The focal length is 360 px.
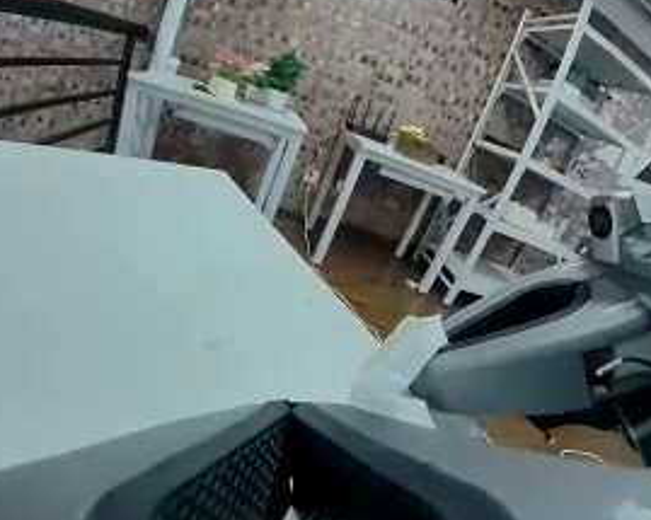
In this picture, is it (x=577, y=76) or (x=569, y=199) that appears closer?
(x=577, y=76)

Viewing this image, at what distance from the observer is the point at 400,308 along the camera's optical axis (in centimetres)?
220.8

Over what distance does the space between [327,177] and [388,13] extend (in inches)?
46.29

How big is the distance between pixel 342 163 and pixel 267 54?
88.6 centimetres

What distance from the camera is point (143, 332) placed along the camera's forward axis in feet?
0.717

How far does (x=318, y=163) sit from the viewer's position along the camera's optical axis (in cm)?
249.0

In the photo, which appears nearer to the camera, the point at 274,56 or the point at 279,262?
the point at 279,262

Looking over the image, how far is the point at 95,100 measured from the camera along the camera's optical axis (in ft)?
6.764

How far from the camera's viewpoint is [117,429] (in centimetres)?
15.6

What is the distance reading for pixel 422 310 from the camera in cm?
228.2

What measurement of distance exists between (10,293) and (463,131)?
279.6cm

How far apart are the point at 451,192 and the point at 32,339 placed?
217.6 cm

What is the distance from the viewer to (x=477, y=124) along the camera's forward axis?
247.4 cm

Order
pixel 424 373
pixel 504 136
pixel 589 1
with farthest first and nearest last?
pixel 504 136 > pixel 589 1 > pixel 424 373

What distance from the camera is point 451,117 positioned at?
8.052ft

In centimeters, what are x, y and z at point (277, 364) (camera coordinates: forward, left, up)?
(24.3, 3.2, -7.1)

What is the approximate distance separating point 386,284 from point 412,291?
0.207 meters

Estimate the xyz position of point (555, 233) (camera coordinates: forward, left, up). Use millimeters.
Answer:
(2536, -1729, 178)

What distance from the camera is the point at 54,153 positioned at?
38.6 cm

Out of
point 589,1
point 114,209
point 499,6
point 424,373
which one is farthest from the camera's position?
point 499,6

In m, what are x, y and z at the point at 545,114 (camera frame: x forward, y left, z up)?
(1.877, -1.292, 0.820)

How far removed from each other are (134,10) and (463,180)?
2.379m

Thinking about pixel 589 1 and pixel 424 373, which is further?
pixel 589 1
